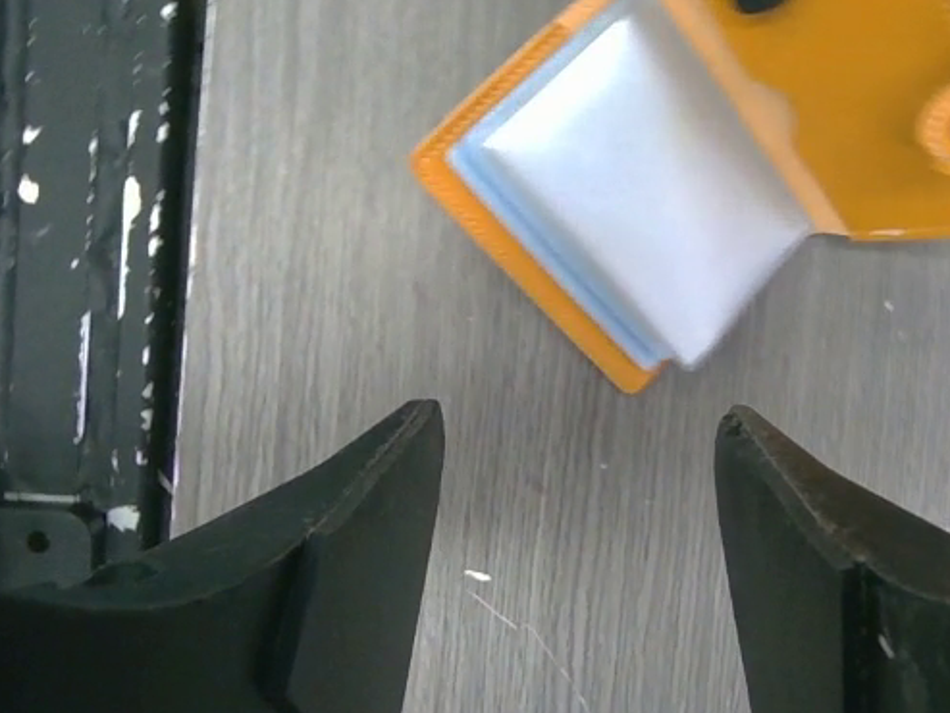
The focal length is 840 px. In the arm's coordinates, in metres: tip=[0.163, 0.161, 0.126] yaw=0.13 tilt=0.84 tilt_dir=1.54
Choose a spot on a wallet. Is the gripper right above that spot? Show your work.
Wallet: at (727, 118)
Spot straight below the gripper: (512, 362)
Offset right in the picture ≈ 0.053 m
Offset up in the picture ≈ 0.069 m
Picture right, in the arm's axes = (cos(yaw), sin(yaw)) = (cos(0.13), sin(0.13)) = (0.992, 0.130)
Picture up, in the arm's axes = (-sin(yaw), cos(yaw)) = (-0.130, 0.992)
Move = offset right × picture right + offset up × picture up = 0.053 × (0.992, 0.130) + 0.069 × (-0.130, 0.992) = (0.044, 0.075) m
New position = tip + move = (0.163, 0.161) + (0.044, 0.075) = (0.207, 0.236) m
Distance to move = √(0.044² + 0.075²) = 0.087 m
Lined up (within 0.02 m)? 0.087 ≥ 0.02, so no
